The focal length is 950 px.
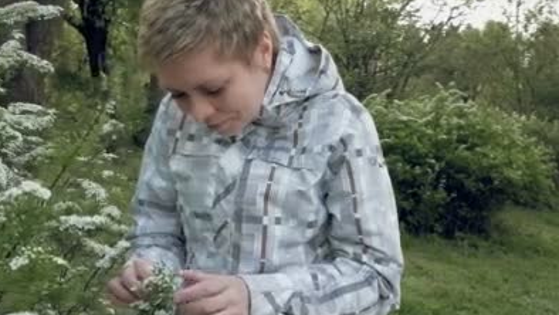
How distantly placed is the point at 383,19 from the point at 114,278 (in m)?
20.2

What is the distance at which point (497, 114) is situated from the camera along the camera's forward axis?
15616 mm

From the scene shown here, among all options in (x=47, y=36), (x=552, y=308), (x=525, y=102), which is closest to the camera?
(x=47, y=36)

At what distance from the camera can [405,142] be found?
1312 cm

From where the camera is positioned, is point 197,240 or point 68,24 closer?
point 197,240

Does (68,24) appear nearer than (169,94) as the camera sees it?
No

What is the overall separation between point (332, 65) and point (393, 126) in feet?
38.0

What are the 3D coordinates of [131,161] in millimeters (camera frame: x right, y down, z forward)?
(-504, 12, 3222)

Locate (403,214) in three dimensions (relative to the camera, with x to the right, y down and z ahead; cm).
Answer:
(176, 81, 1338)

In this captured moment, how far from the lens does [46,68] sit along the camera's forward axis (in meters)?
3.21

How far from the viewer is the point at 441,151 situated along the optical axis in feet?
43.2

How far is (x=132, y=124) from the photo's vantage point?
2.55 metres

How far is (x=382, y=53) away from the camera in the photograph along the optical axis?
834 inches

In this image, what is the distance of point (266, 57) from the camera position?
6.33 ft

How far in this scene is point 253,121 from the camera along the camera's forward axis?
193 cm

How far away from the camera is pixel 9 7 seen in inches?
124

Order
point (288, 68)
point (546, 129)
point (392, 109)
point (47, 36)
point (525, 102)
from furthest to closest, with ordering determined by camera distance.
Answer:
point (525, 102) → point (546, 129) → point (392, 109) → point (47, 36) → point (288, 68)

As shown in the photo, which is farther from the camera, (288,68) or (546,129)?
(546,129)

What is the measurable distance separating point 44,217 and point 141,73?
2.28ft

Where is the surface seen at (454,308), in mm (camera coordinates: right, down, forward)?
(1667, 1437, 8952)

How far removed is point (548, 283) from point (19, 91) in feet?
27.4

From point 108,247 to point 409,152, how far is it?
1091 cm

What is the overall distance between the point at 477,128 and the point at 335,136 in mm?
11946
